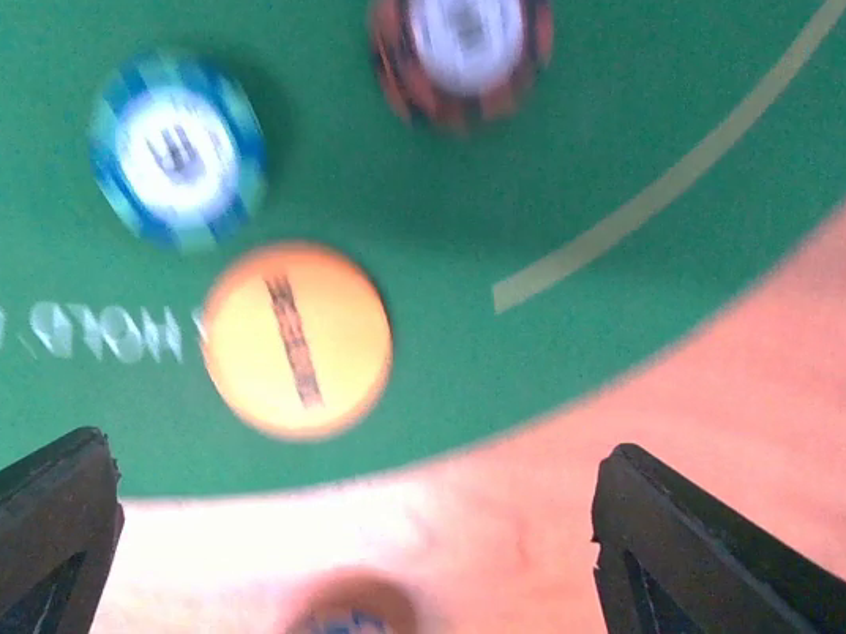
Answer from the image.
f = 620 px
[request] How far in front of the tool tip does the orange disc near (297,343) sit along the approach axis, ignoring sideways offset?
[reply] approximately 2.5 inches
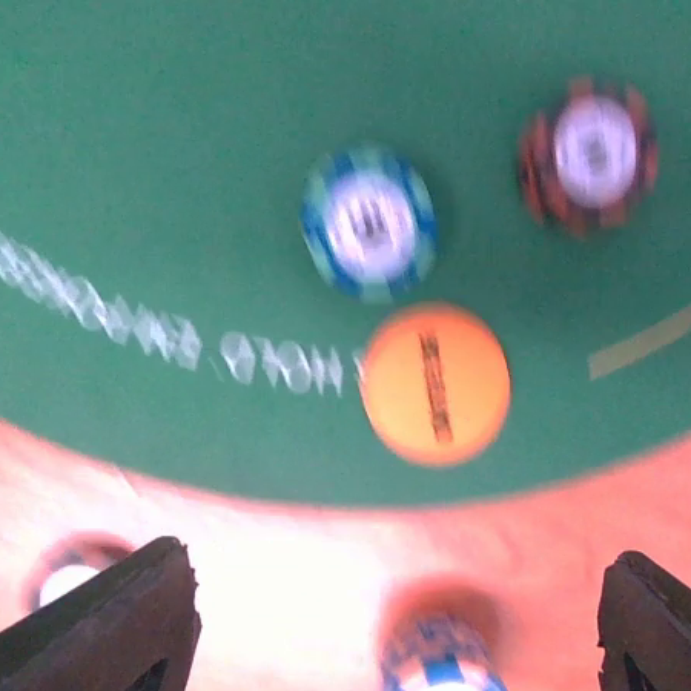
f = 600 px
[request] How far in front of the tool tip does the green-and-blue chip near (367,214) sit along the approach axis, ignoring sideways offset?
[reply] approximately 4.5 inches
